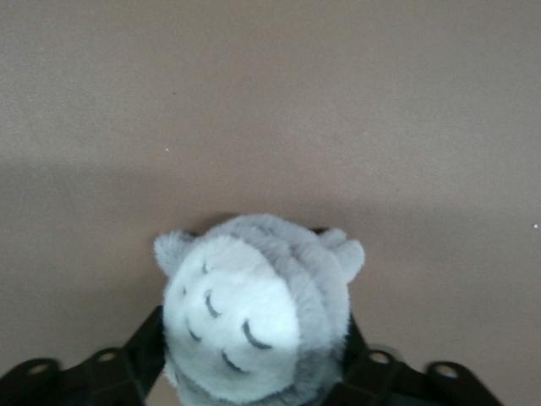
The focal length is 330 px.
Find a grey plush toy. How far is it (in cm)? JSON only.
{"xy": [254, 320], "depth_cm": 11.2}
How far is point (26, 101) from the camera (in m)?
0.156
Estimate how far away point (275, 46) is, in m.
0.171
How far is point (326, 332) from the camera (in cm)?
11.8
